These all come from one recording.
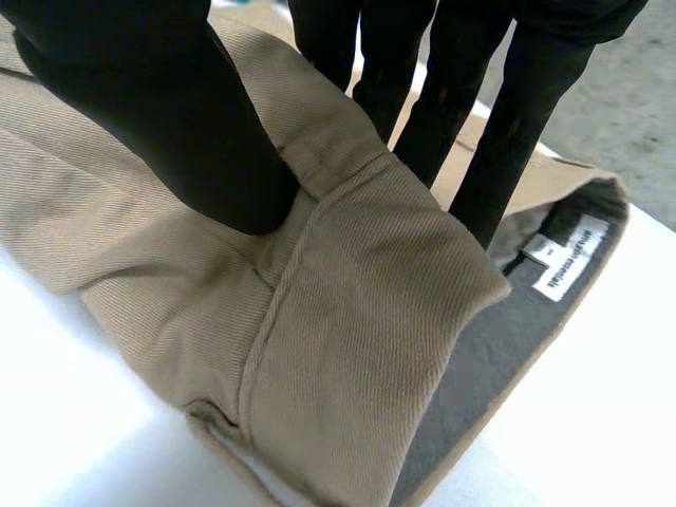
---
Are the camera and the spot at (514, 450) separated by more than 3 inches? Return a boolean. true
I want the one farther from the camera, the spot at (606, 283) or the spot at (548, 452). the spot at (606, 283)
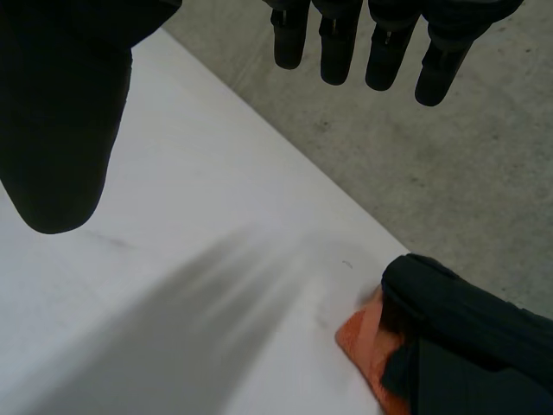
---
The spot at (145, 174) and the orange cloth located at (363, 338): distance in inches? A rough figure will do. roughly 11 inches
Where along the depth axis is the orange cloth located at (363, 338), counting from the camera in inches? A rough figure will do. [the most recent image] roughly 12 inches
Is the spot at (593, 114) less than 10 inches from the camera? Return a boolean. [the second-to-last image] false
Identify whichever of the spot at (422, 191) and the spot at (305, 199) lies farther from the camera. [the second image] the spot at (422, 191)
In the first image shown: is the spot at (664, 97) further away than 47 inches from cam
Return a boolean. false
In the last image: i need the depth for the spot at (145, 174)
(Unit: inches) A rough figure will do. roughly 14 inches
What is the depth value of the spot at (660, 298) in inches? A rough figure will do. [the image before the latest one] roughly 14 inches
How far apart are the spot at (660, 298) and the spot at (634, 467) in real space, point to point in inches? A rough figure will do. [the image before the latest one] roughly 9 inches
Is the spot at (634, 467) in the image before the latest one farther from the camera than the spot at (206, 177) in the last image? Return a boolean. false
